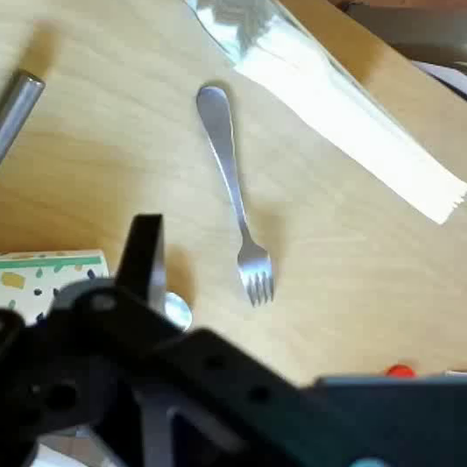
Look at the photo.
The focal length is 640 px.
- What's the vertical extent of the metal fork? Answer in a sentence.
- The metal fork stands 1.9 centimetres high.
